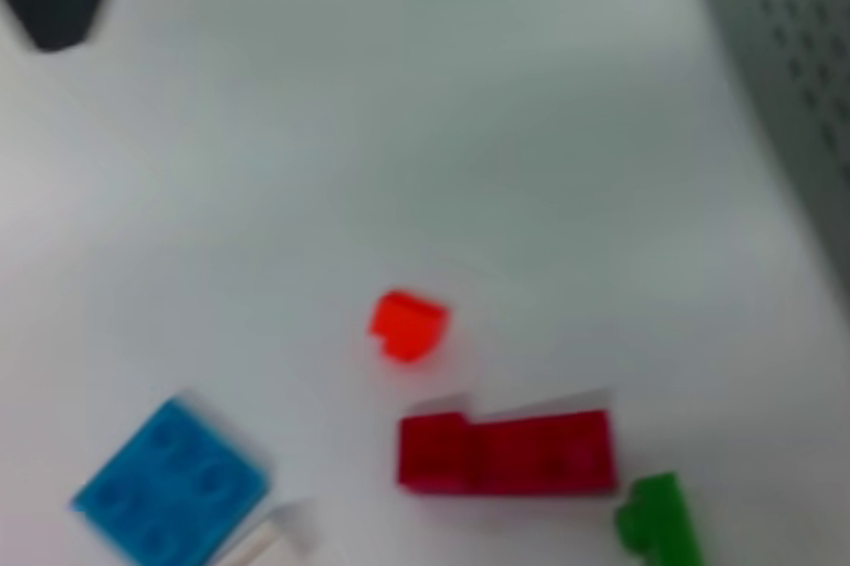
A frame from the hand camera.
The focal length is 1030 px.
the long red block at column 555, row 454 length estimate: 2 inches
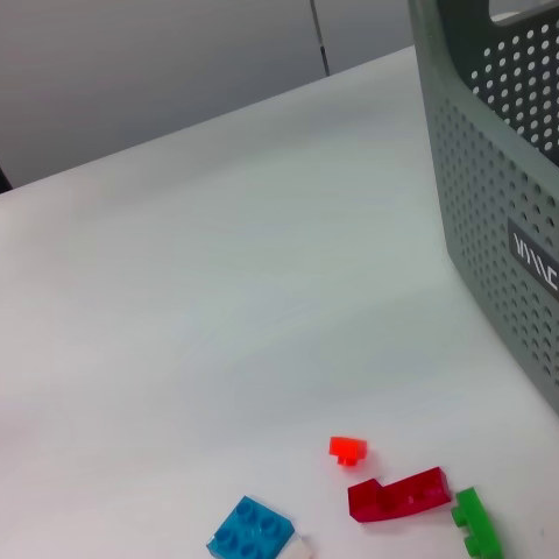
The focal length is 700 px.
the small red block at column 422, row 492 length estimate: 2 inches
